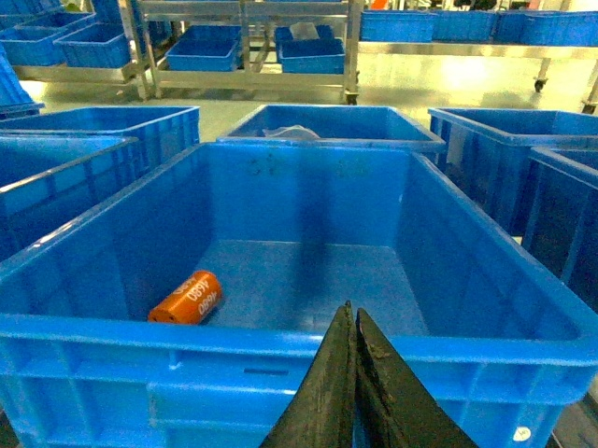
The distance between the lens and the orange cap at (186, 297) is 0.40 m.
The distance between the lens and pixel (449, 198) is 0.37 m.
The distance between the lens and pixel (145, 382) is 0.18 m.
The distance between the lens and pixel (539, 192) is 0.54 m.
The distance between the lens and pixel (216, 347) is 0.16 m.
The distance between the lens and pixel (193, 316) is 0.40 m.
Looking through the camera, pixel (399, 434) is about 0.06 m away.
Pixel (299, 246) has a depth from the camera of 0.60 m.
